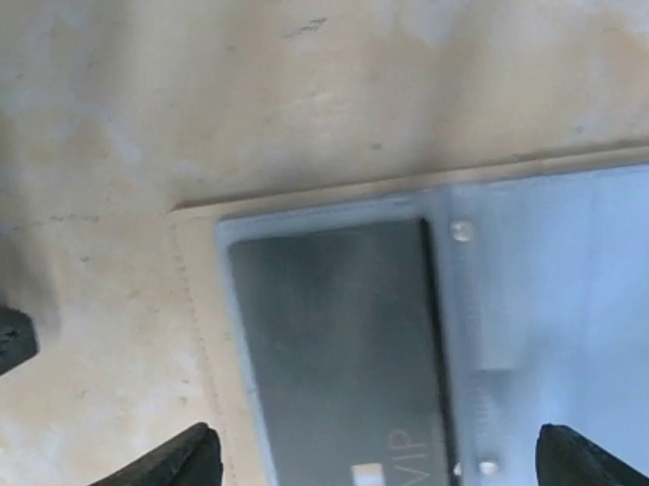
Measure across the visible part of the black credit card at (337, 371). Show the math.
Physical span ~ 5.6 cm
Edge pixels: (255, 382), (442, 359)
Apparent span = sqrt((442 - 255)**2 + (382 - 359)**2) = 188 px
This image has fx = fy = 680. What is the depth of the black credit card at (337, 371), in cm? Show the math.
Depth = focal length * physical span / apparent span = 680 * 5.6 / 188 = 20.3 cm
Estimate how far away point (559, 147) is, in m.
0.18
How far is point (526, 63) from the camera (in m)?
0.17
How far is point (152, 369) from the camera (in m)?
0.20
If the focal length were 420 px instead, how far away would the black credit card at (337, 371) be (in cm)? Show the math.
Depth = focal length * physical span / apparent span = 420 * 5.6 / 188 = 12.5 cm
